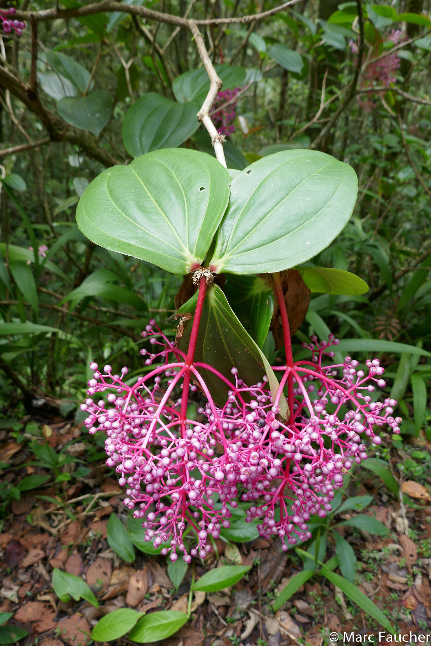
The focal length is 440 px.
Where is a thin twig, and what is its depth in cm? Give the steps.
Position in the image: (210, 95)
Edges: (192, 20), (225, 167)
Span in pixels = √((225 − 192)² + (167 − 20)²) = 151 px
True span ≈ 21.3 cm
Depth = focal length × true span / span in pixels = 440 × 21.3 / 151 = 62.1 cm
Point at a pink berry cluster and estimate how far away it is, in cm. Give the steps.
Position in the image: (233, 442)
Edges: (106, 452), (399, 426)
Span in pixels = √((399 − 106)² + (452 − 426)²) = 294 px
True span ≈ 32.8 cm
Depth = focal length × true span / span in pixels = 440 × 32.8 / 294 = 49.1 cm
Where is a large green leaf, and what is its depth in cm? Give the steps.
Position in the image: (158, 208)
Edges: (77, 222), (227, 195)
Span in pixels = √((227 − 77)² + (222 − 195)²) = 152 px
True span ≈ 18.4 cm
Depth = focal length × true span / span in pixels = 440 × 18.4 / 152 = 53.3 cm
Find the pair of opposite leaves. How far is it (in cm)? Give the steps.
Position in the image: (220, 209)
Edges: (76, 214), (353, 205)
Span in pixels = √((353 − 76)² + (214 − 205)²) = 277 px
True span ≈ 32.7 cm
Depth = focal length × true span / span in pixels = 440 × 32.7 / 277 = 51.9 cm
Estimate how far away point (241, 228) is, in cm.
51.8
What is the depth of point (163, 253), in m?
0.51
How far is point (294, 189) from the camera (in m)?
0.52
